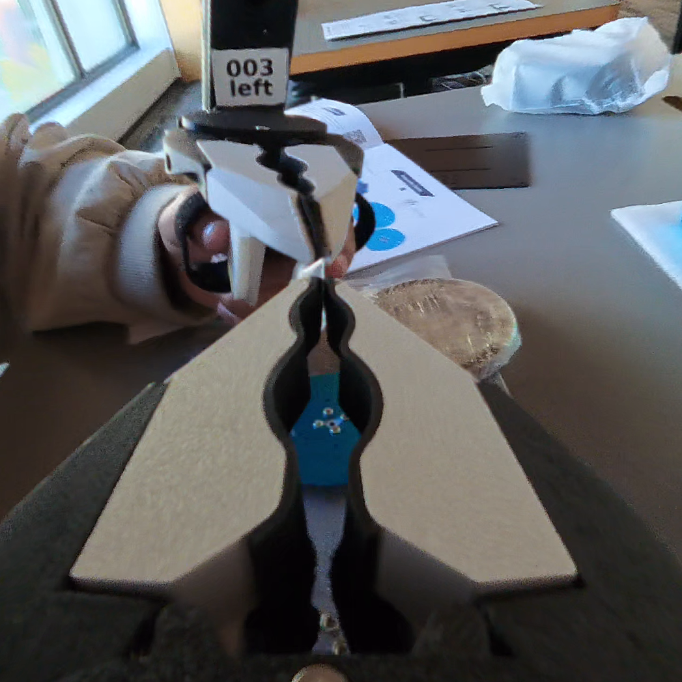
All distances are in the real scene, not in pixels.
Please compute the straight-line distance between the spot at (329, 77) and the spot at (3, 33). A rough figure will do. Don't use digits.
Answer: Two hundred seventy-four centimetres.
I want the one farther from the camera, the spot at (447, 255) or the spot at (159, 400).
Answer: The spot at (447, 255).
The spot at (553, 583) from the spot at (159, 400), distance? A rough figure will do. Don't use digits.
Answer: Seven centimetres.
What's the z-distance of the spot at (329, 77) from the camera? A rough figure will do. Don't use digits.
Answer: One hundred seven centimetres.
